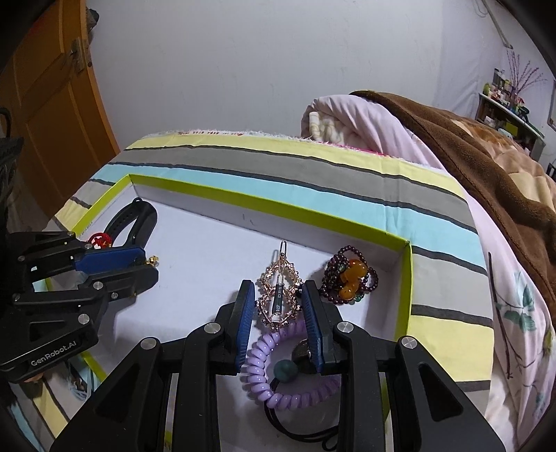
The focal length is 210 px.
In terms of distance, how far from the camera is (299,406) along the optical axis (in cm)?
7.9

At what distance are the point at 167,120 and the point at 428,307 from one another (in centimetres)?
132.9

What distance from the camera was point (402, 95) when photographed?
1.02 meters

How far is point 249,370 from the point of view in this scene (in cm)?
9.5

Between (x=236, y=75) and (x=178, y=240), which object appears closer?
(x=178, y=240)

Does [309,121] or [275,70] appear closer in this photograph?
[309,121]

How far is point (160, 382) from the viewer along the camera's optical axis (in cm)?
5.4

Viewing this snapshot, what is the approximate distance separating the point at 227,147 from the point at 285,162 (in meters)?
0.09

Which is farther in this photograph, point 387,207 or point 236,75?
point 236,75

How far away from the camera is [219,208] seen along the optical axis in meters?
0.17

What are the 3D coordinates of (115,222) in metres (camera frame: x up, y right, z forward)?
(0.011, -0.160, 0.168)

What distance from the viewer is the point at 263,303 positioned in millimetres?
125

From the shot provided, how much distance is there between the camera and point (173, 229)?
6.91 inches

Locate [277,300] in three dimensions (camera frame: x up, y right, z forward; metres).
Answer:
(-0.040, 0.000, 0.123)

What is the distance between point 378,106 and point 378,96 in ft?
0.22

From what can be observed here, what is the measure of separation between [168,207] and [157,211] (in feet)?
0.04

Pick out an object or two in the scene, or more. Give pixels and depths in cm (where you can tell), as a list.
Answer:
- orange door (42, 104)
- pink quilt (365, 122): 37.6 cm
- dark bead bracelet (348, 275)
- purple coil tie (256, 370)
- brown blanket (487, 167)
- white floor (209, 264): 15.1 cm

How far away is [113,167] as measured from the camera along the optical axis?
0.29 m
